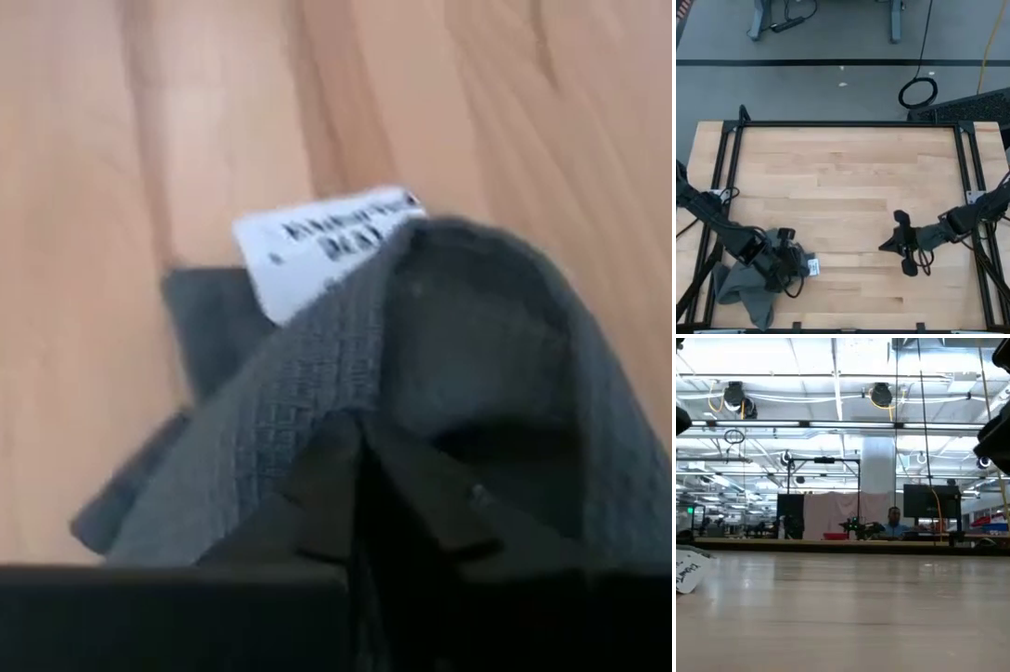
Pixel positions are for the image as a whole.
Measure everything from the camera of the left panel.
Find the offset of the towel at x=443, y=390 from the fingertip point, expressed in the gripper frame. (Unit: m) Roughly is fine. right by 0.02 m, then up by 0.01 m, then forward by 0.01 m
